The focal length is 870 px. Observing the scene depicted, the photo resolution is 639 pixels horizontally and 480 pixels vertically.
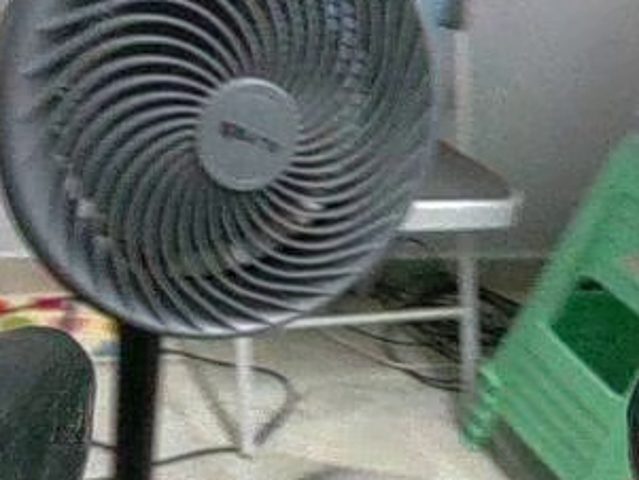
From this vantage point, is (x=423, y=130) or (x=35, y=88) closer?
(x=35, y=88)

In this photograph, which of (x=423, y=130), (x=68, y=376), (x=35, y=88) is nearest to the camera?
(x=68, y=376)

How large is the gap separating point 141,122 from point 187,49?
45 mm

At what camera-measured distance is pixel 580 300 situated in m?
1.16

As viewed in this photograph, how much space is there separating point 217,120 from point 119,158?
0.06m

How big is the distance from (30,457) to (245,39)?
16.26 inches

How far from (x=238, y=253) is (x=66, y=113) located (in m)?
0.13

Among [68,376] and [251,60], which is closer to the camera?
[68,376]

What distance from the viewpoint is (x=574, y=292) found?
45.87 inches

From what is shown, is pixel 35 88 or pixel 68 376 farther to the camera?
pixel 35 88

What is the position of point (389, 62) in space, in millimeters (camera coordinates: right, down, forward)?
(40, -101, 510)

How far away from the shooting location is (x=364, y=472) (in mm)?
1218

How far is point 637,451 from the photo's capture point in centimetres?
10.3

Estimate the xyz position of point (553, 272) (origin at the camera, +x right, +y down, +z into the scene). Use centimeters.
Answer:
(32.0, 4.7, 119.7)

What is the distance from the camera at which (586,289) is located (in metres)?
1.15

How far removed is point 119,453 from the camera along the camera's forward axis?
702 millimetres

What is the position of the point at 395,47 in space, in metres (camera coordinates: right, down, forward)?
(0.043, -0.109, 0.509)

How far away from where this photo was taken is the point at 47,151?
450 mm

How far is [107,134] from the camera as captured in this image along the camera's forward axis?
0.46m

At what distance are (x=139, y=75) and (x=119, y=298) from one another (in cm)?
12.5

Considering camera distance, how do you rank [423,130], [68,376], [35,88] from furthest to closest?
[423,130], [35,88], [68,376]

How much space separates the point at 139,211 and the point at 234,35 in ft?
0.36

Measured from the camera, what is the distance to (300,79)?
49.2 cm
